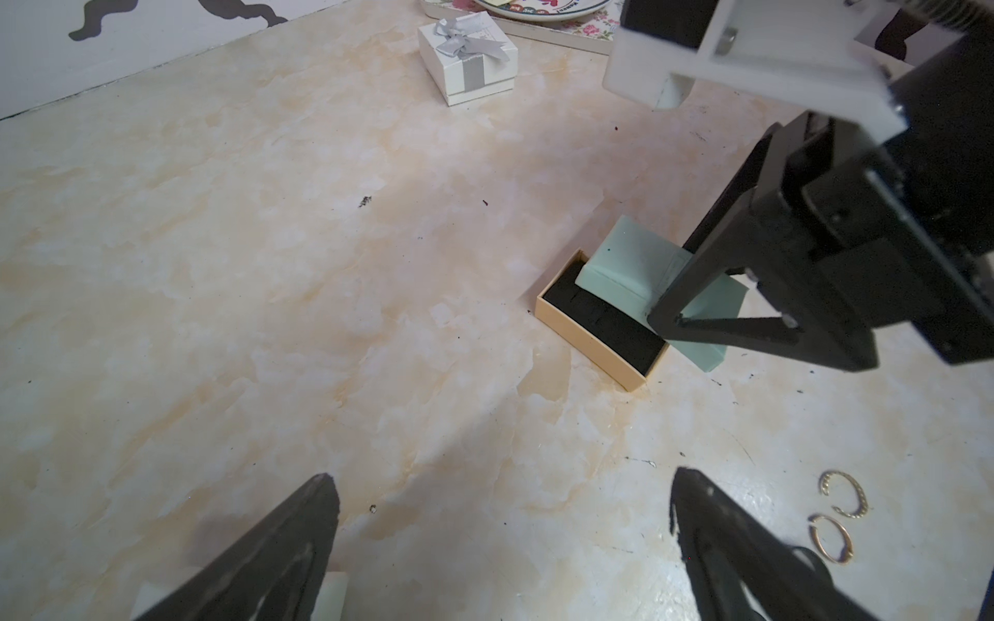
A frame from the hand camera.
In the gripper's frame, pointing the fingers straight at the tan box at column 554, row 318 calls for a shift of 34 millimeters to the right and 24 millimeters down.
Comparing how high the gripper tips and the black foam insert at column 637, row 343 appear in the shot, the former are lower.
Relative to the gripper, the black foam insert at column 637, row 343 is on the right.
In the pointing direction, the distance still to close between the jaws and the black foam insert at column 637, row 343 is 109 millimeters.
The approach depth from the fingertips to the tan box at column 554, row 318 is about 130 millimeters.
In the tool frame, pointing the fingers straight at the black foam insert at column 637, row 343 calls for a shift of 80 millimeters to the right and 28 millimeters down.
